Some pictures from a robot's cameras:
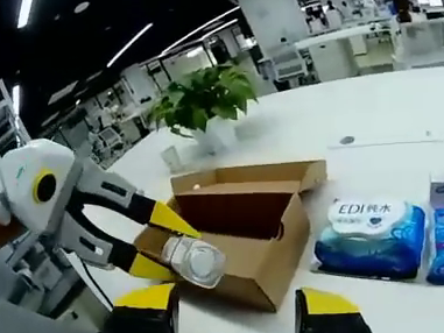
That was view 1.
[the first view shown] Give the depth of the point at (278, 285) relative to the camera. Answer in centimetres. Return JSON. {"value_cm": 29.2}
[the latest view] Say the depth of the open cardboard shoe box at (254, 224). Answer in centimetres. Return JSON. {"value_cm": 43.8}
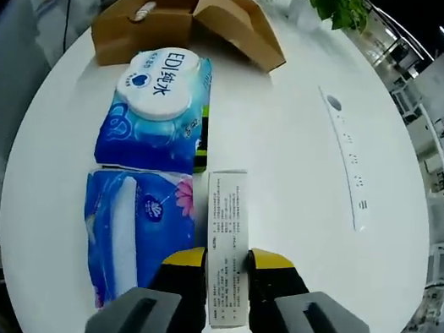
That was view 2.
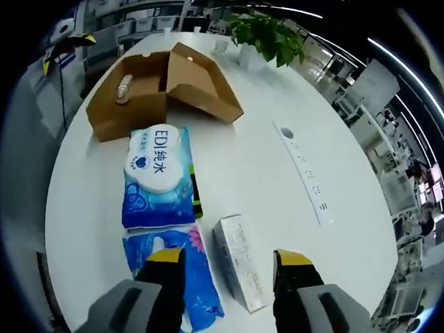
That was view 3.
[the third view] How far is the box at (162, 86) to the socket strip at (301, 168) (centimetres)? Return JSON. {"value_cm": 42.9}
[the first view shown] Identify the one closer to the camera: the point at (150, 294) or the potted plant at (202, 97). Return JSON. {"value": "point at (150, 294)"}
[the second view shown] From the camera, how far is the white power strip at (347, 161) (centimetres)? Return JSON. {"value_cm": 25.4}
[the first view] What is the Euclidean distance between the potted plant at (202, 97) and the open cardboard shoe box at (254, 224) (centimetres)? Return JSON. {"value_cm": 48.0}
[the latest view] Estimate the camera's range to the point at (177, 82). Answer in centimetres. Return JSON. {"value_cm": 26.0}
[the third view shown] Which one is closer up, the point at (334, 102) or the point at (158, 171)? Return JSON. {"value": "point at (158, 171)"}
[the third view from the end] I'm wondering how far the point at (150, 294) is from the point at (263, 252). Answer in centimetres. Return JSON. {"value_cm": 34.1}
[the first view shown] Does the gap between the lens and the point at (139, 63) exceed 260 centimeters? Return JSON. {"value": true}
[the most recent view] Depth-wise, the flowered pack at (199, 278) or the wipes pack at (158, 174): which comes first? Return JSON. {"value": "flowered pack"}
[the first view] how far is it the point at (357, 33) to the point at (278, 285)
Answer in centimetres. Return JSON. {"value_cm": 330.8}
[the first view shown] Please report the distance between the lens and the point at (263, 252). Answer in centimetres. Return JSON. {"value_cm": 39.6}
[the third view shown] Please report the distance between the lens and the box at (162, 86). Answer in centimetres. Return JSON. {"value_cm": 36.9}
